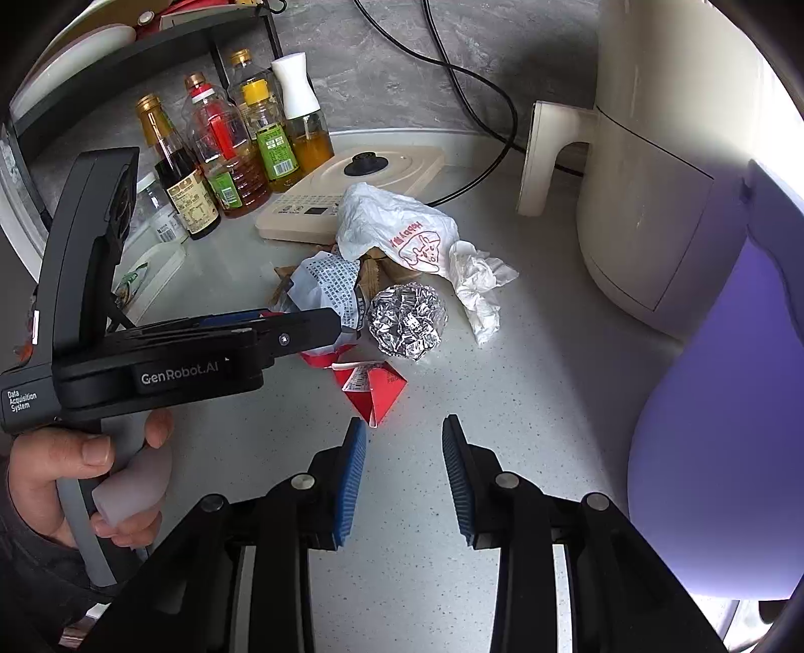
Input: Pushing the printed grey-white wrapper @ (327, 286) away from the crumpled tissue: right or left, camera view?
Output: Left.
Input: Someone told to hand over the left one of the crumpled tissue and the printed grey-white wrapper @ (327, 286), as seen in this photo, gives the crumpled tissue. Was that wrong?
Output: Yes.
